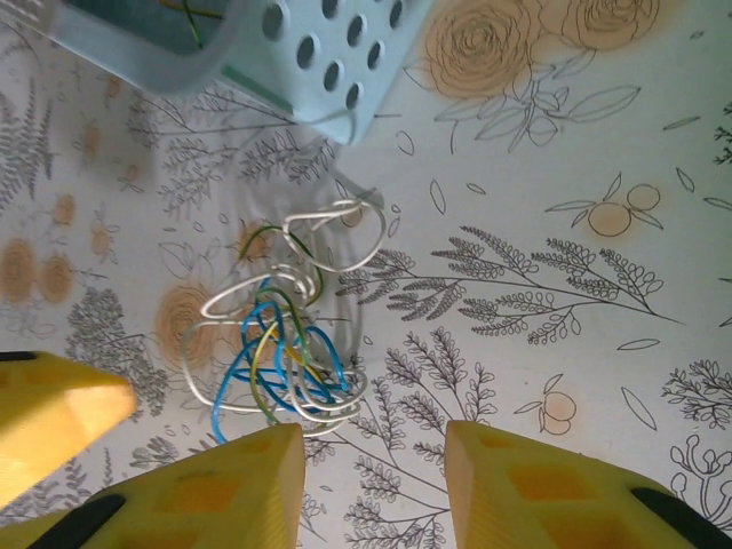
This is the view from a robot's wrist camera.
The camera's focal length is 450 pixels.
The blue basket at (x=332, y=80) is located 10.7 centimetres from the end effector's fingertips.
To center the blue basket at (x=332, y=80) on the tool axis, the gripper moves 1.2 centimetres to the left and 6.8 centimetres up.
